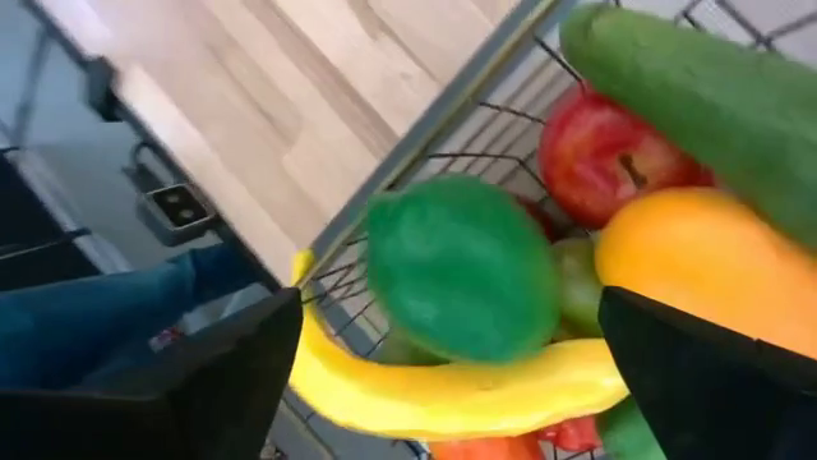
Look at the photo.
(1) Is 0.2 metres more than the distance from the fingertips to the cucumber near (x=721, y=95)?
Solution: yes
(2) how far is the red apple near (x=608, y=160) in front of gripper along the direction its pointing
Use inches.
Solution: about 3.3 inches
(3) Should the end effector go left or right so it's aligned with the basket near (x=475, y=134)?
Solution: right
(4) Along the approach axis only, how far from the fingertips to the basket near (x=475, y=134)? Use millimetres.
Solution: about 180 millimetres
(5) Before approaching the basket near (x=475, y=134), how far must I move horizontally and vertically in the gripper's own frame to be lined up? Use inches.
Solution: right by 1.3 inches; up by 0.8 inches
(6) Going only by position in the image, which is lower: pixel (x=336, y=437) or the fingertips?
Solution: pixel (x=336, y=437)
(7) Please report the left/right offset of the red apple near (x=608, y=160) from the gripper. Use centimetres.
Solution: right by 7.6 centimetres
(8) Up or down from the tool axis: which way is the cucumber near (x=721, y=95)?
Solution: up
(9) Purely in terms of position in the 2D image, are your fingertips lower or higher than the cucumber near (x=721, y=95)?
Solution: lower
